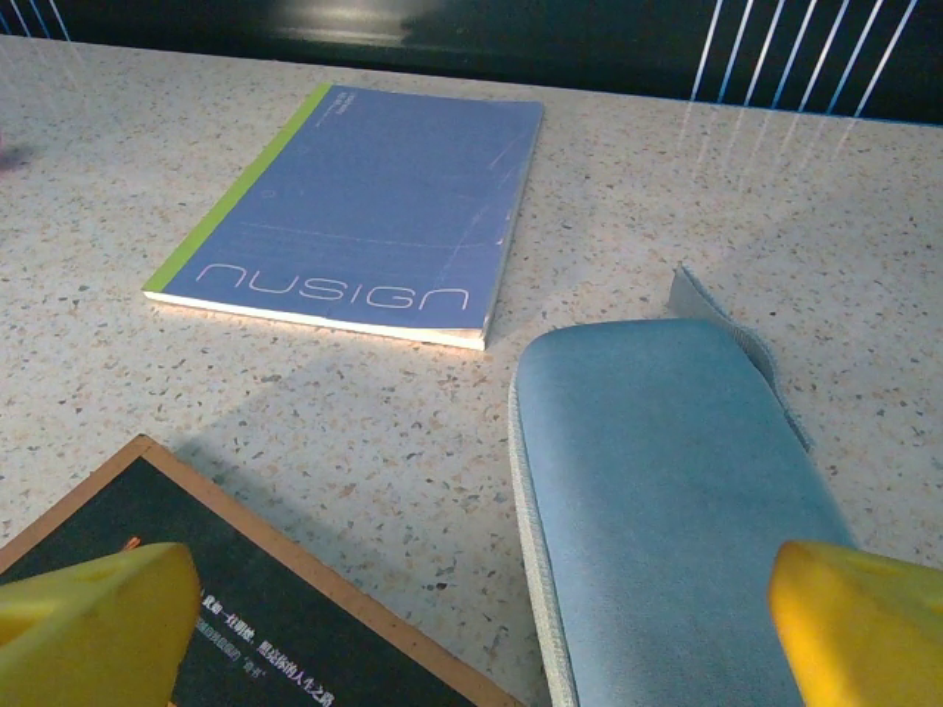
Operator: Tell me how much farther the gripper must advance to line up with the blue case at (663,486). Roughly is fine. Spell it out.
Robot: two inches
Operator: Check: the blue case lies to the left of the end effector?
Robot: no
